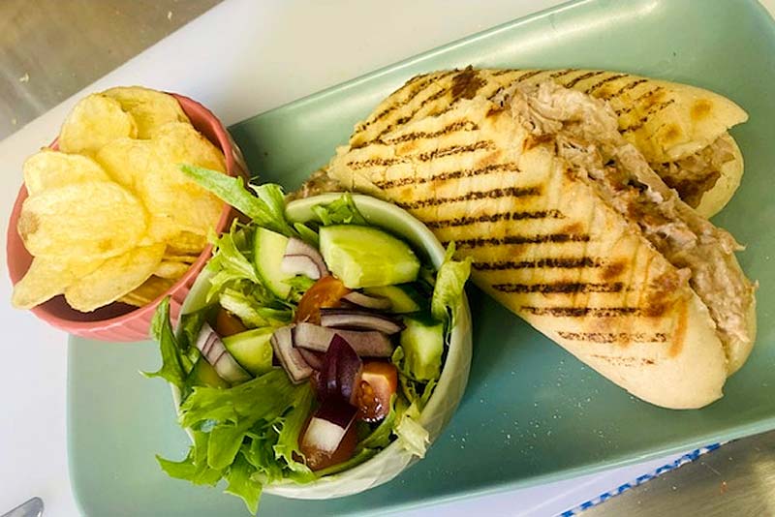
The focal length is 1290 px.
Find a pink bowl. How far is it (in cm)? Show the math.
Pixel: (118, 312)
Edge pixels: (58, 327), (234, 143)
Apparent size = √((234 − 58)² + (327 − 143)²) = 255 px
True size ≈ 10.8 cm
Depth = focal length × true size ÷ apparent size = 1290 × 10.8 ÷ 255 = 54.6 cm
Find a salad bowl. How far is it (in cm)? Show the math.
Pixel: (445, 381)
Edge pixels: (372, 198), (372, 486)
Apparent size = 486 − 198 = 288 px
True size ≈ 10.3 cm
Depth = focal length × true size ÷ apparent size = 1290 × 10.3 ÷ 288 = 46.1 cm
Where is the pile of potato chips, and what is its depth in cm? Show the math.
Pixel: (116, 203)
Edge pixels: (27, 308), (174, 99)
Apparent size = √((174 − 27)² + (308 − 99)²) = 256 px
True size ≈ 10.6 cm
Depth = focal length × true size ÷ apparent size = 1290 × 10.6 ÷ 256 = 53.4 cm
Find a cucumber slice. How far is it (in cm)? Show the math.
Pixel: (367, 257)
Edge pixels: (321, 243), (418, 271)
Apparent size = √((418 − 321)² + (271 − 243)²) = 101 px
True size ≈ 3.7 cm
Depth = focal length × true size ÷ apparent size = 1290 × 3.7 ÷ 101 = 47.3 cm
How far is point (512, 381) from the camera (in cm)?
49.4
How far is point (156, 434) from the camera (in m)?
0.558
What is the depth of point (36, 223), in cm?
53.6
